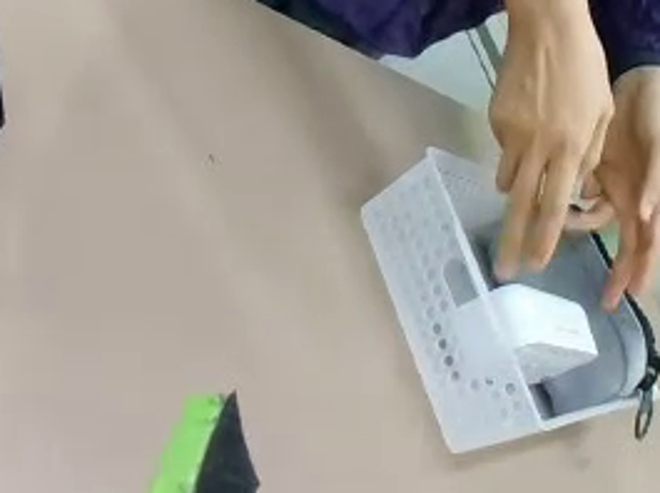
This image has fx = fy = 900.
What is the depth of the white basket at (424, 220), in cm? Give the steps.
True span ≈ 20.5 cm
Edges: (390, 187), (544, 428)
Span in the image = sqrt((544 - 390)^2 + (428 - 187)^2) = 286 px
Distance from the camera = focal length * true span / span in the image = 900 * 20.5 / 286 = 64.5 cm
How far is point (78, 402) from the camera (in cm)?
36.1
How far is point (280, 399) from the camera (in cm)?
47.9
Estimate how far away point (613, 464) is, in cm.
82.1
